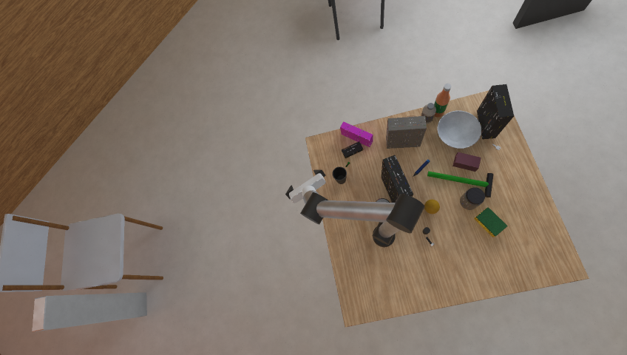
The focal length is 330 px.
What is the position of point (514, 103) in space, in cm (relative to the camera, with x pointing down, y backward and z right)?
(-54.0, -243.1, 148.0)

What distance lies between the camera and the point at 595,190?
216.5 centimetres

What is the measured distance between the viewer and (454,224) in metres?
1.50

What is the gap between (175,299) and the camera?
2.41m

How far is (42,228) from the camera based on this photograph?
203.3 centimetres

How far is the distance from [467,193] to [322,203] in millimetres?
717

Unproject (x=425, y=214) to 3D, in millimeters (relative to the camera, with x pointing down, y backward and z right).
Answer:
(170, -1535, 519)

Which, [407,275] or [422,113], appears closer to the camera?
[407,275]

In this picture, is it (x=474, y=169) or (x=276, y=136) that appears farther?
(x=276, y=136)

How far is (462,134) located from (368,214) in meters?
0.92

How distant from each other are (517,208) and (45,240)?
2632 millimetres

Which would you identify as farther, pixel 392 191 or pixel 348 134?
pixel 348 134

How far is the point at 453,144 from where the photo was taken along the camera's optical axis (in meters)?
1.60

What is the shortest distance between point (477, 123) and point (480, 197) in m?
0.39

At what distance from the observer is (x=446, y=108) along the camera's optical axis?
167.5 cm

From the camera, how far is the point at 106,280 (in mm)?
2047

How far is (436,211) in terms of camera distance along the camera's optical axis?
1486 millimetres
